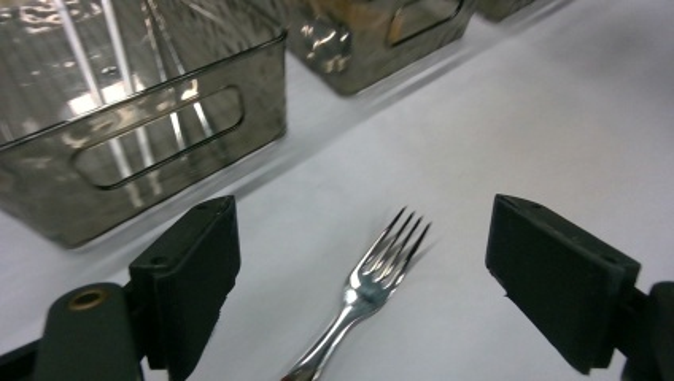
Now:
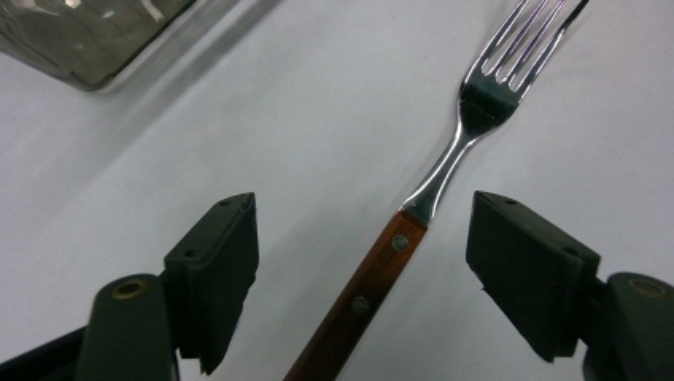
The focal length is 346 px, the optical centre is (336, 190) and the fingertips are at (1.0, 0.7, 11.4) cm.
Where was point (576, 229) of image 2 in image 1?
out of view
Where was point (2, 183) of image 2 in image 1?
out of view
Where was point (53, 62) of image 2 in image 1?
[48, 227]
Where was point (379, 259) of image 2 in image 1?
out of view
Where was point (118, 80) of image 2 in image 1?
[92, 243]
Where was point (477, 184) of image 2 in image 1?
[355, 359]
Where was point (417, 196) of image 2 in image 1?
[310, 359]
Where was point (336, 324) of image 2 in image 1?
out of view
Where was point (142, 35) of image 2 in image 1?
[123, 215]
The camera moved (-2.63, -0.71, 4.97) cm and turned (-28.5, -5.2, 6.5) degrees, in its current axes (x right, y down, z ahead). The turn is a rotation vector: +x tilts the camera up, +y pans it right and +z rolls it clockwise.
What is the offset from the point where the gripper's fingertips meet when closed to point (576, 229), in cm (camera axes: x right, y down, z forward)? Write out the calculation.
In image 1: out of view, so can't triangulate
Estimated depth ~ 13.3 cm
Right of the camera = (x - centre x) * depth / focal length = (576 - 336) * 13.3 / 346 = 9.2 cm
Down from the camera = (y - centre y) * depth / focal length = (229 - 190) * 13.3 / 346 = 1.5 cm
From the fingertips = (right, down, depth) - fingertips = (9.2, 1.5, 13.3) - (1.0, 0.7, 11.4) = (8.2, 0.8, 1.9) cm
Between the fingers? no
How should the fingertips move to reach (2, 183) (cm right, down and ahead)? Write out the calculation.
In image 1: out of view, so can't triangulate
Estimated depth ~ 14.2 cm
Right of the camera ~ -13.9 cm
Down from the camera ~ -0.3 cm
From the fingertips = (right, down, depth) - fingertips = (-13.9, -0.3, 14.2) - (1.0, 0.7, 11.4) = (-14.9, -1.0, 2.8) cm
Between the fingers? no
